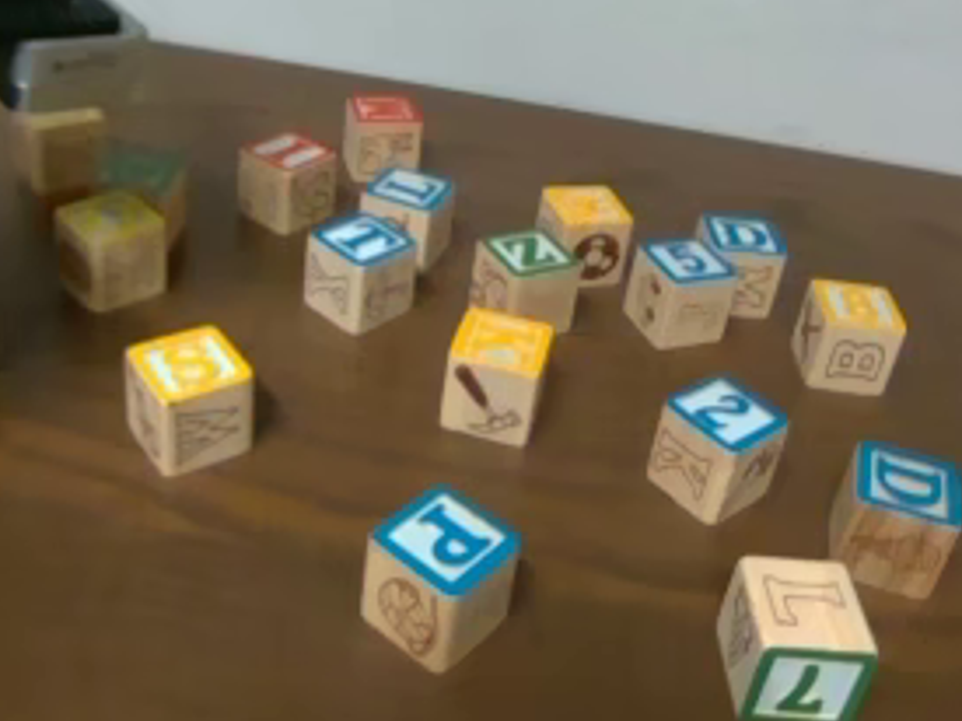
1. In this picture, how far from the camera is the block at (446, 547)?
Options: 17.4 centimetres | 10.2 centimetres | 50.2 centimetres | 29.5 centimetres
29.5 centimetres
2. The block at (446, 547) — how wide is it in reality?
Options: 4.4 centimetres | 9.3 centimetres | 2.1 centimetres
4.4 centimetres
